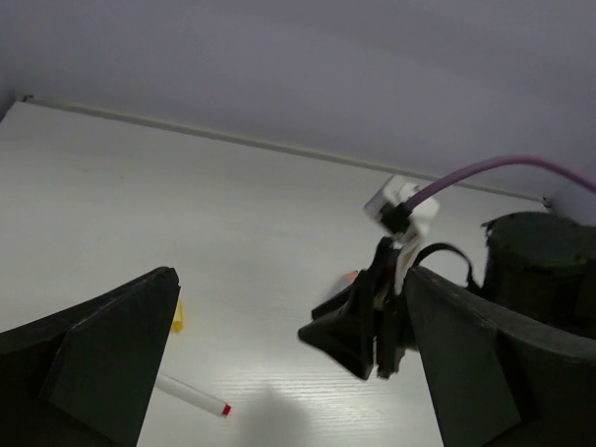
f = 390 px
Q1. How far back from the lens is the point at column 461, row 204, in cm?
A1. 80.3cm

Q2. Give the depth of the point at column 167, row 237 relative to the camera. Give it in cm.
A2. 52.5cm

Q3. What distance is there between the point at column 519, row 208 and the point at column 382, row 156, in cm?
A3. 35.1cm

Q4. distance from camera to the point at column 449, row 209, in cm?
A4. 77.6cm

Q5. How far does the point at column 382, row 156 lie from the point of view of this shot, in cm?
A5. 81.6cm

